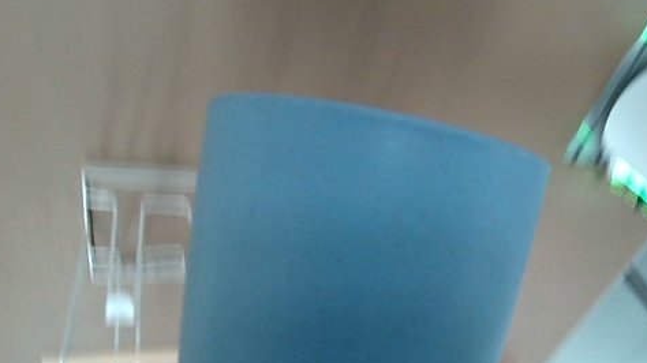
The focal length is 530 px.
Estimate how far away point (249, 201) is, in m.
0.082
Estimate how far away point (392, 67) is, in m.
0.500
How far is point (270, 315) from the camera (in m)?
0.084
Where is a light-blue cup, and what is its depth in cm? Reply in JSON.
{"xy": [363, 235], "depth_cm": 7.9}
